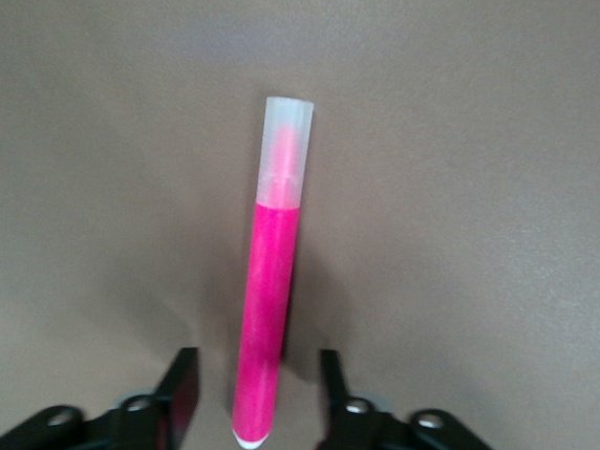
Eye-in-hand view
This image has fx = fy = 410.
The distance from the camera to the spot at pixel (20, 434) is 10.0 cm.
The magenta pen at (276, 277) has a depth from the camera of 14.2 cm.
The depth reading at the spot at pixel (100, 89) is 14.1 cm.
